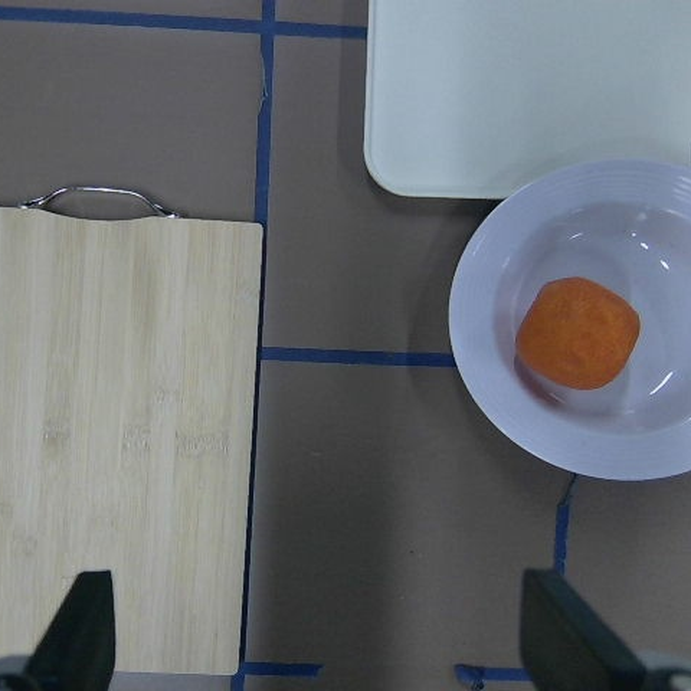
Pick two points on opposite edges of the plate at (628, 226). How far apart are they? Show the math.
Real size ≈ 22.1 cm
Opposite edges: (583, 164), (583, 472)
Apparent size = 472 - 164 = 308 px
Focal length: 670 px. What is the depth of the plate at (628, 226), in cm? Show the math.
Depth = focal length × real size / apparent size = 670 × 22.1 / 308 = 48.1 cm
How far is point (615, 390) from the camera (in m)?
0.50
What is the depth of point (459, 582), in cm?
50.7
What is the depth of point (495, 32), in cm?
49.0
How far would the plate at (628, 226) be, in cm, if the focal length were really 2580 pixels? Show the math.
Depth = focal length × real size / apparent size = 2580 × 22.1 / 308 = 185.1 cm
